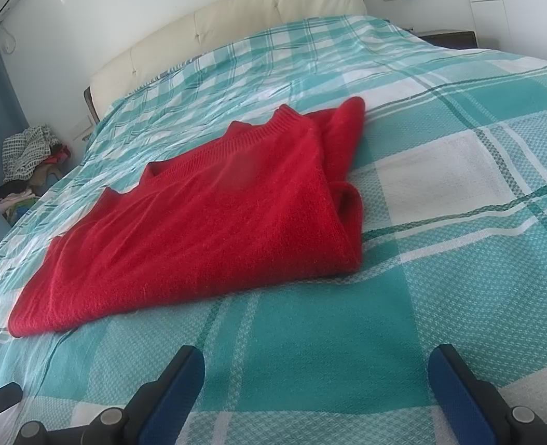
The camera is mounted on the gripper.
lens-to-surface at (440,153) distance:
186 millimetres.
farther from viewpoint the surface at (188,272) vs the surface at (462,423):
The surface at (188,272).
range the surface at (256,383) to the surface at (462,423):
78 millimetres.
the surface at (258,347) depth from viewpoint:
128 millimetres.
